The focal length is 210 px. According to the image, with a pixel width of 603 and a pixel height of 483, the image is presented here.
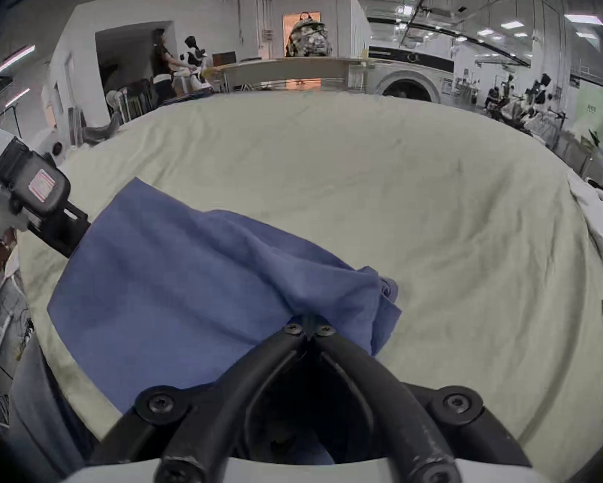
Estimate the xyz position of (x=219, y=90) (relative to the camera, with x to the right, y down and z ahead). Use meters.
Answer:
(-0.495, -0.876, 0.991)

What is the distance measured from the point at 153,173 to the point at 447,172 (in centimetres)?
44.7

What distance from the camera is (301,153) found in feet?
0.941

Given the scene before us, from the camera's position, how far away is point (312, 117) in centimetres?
41.2

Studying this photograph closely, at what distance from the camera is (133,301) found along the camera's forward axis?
0.542 feet

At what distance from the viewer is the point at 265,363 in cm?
10.1

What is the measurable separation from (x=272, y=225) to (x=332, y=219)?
0.183 feet

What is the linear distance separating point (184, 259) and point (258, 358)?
102 mm

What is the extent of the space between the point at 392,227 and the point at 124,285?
0.265 metres

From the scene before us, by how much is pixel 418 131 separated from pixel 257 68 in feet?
3.129

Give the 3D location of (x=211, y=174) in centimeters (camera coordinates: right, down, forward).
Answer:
(-12.4, -8.8, 26.5)

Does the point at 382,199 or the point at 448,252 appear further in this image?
the point at 382,199

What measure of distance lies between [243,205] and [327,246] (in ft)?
0.338

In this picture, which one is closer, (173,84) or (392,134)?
(392,134)

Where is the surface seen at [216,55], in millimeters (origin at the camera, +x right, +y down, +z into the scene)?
(-2144, -4442, 3573)

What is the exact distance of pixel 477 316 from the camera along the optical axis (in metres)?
0.116

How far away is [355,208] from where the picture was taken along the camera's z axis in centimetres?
20.4

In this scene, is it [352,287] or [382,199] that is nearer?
[352,287]

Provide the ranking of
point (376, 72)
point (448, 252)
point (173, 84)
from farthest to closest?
point (173, 84) → point (376, 72) → point (448, 252)

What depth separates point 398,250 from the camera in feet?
0.546

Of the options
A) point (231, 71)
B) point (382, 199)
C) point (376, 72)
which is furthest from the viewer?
point (376, 72)

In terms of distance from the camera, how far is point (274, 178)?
24.9 centimetres

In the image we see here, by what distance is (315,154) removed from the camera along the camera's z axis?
11.14 inches
